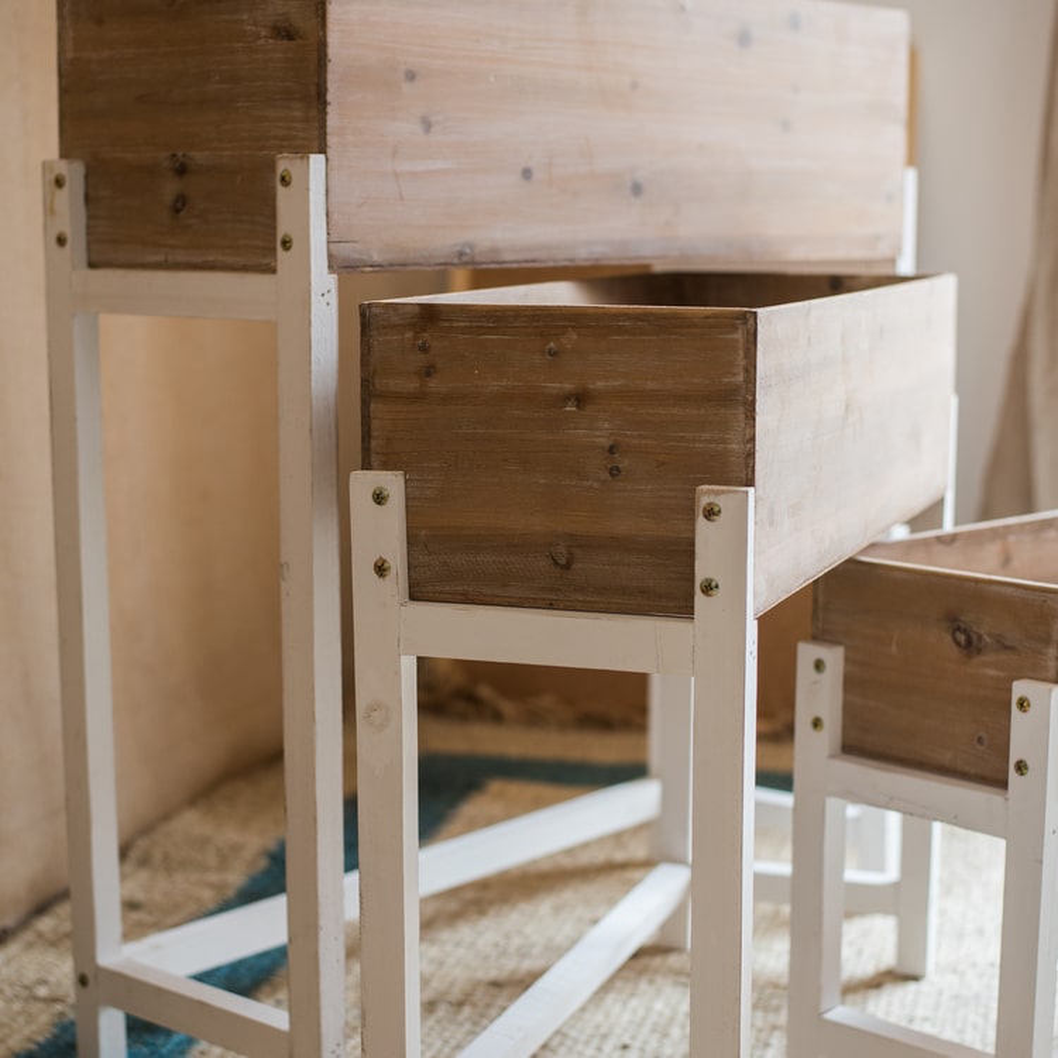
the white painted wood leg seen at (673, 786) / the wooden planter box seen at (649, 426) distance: 80 cm
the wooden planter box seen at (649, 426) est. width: 23 cm
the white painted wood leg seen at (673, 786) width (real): 4 cm
